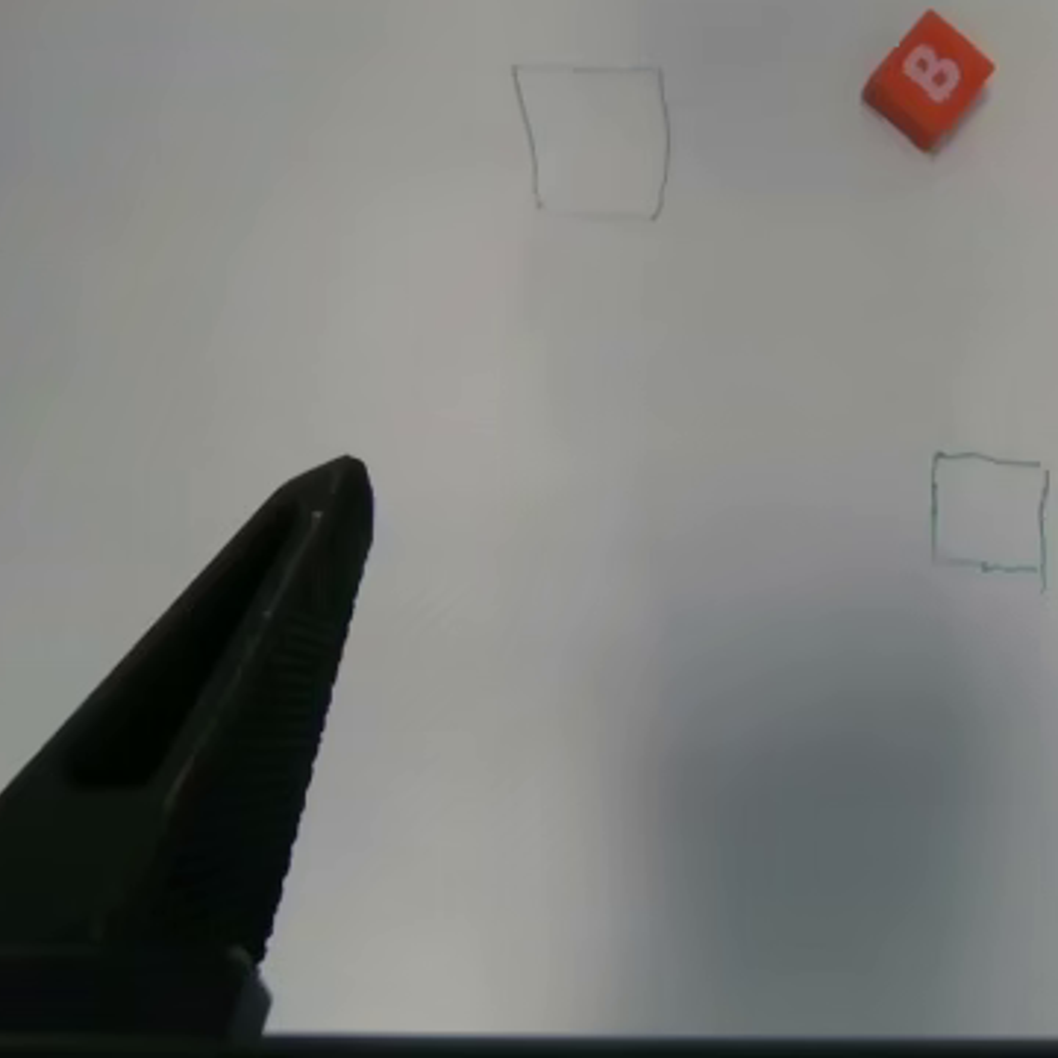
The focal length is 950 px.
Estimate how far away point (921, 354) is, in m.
0.321
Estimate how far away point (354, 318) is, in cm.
31.2
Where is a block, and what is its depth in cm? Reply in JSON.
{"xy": [930, 77], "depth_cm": 30.3}
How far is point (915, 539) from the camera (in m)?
0.322
